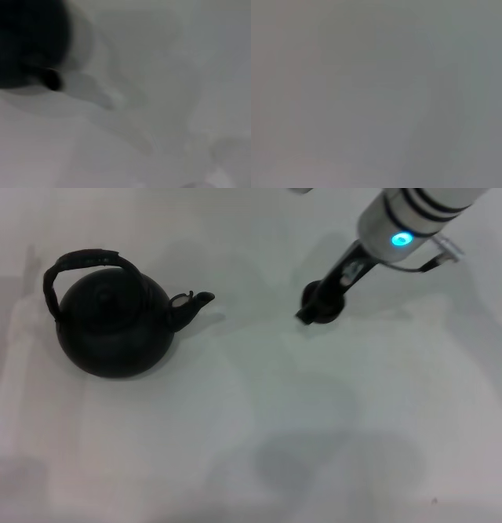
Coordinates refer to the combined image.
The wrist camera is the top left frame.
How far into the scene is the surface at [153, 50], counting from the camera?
0.270 m.
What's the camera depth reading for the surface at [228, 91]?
0.252 m.
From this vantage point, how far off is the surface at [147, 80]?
0.258 m.
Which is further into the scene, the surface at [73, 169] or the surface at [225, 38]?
The surface at [225, 38].
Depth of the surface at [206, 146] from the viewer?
0.233 m.
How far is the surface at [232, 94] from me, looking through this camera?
0.251 m.
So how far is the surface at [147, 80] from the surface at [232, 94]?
0.090 m.
